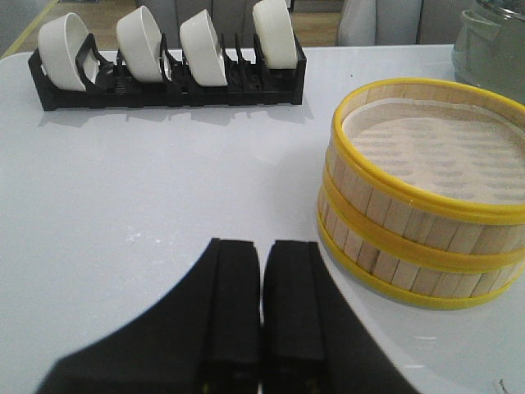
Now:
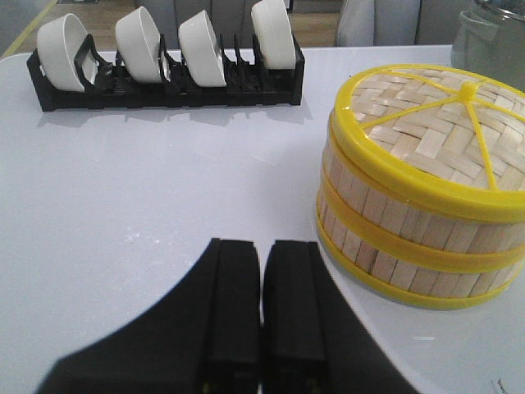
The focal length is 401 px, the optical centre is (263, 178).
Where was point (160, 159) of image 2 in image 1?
[161, 159]
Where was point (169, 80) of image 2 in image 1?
[170, 79]
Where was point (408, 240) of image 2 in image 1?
[411, 240]
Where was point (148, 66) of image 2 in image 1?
[150, 66]
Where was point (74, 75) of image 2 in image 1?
[75, 75]
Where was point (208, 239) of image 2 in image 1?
[209, 239]
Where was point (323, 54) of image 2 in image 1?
[324, 54]
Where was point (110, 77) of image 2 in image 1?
[111, 76]
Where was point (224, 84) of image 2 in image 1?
[225, 83]
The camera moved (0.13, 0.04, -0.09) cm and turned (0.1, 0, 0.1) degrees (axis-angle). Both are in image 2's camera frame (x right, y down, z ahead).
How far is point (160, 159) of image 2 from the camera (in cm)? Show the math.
Same point in image 1: (161, 159)
Lens distortion: small
Corrected for the turn = (161, 159) rotated by (-0.1, 0, -0.1) degrees = (161, 160)
Parallax in x = 161 - 160 = 1 px, too small to triangulate
Depth ~ 53.8 cm
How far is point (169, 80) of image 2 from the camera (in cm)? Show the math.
Same point in image 1: (170, 79)
Lens distortion: small
Corrected for the turn = (170, 79) rotated by (-0.1, 0, -0.1) degrees = (170, 80)
Parallax in x = 170 - 169 = 1 px, too small to triangulate
Depth ~ 63.3 cm
